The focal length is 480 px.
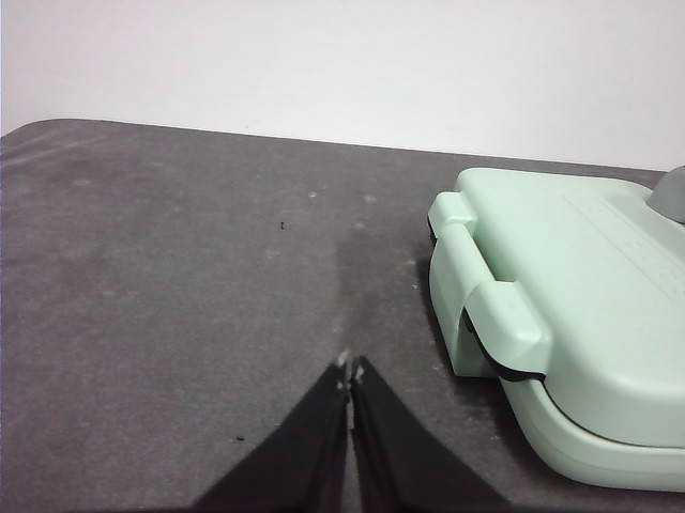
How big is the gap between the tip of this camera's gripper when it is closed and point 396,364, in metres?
0.199

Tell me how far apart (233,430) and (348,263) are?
19.1 cm

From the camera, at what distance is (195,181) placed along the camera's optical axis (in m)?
0.535

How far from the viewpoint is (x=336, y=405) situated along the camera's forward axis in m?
0.093

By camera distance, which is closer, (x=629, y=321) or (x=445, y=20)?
(x=629, y=321)

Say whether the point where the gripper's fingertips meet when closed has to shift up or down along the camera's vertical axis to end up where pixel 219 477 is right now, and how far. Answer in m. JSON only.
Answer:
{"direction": "down", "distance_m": 0.076}

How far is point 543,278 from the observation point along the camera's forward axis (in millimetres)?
257

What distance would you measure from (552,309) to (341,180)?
1.267ft

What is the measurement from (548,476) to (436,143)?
0.547 m

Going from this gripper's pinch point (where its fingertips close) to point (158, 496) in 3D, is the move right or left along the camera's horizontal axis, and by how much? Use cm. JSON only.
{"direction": "left", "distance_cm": 8.8}

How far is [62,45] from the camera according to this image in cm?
61.7

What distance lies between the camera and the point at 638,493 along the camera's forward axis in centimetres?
24.9

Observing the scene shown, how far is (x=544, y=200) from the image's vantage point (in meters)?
0.353

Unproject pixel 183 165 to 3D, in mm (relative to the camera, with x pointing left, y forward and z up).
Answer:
(195, 570, 108)

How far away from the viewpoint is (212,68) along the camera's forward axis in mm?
644

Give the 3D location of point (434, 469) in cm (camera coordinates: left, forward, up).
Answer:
(-1.2, 7.3, -3.2)

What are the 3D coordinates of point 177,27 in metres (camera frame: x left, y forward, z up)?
(0.218, 0.616, 0.290)

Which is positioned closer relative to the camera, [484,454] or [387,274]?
[484,454]

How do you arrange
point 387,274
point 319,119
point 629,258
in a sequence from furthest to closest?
point 319,119 > point 387,274 > point 629,258

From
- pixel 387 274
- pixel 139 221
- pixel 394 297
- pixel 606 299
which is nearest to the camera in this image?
pixel 606 299

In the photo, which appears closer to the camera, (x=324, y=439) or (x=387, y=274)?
(x=324, y=439)

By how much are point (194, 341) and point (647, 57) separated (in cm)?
70.3

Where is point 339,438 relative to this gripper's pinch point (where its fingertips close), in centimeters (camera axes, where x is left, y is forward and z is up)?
(0.3, -2.4, -0.7)

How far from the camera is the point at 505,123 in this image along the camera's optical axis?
712 millimetres

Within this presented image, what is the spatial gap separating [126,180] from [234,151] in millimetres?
157

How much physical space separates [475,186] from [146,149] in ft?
1.401

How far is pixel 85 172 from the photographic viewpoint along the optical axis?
20.47 inches
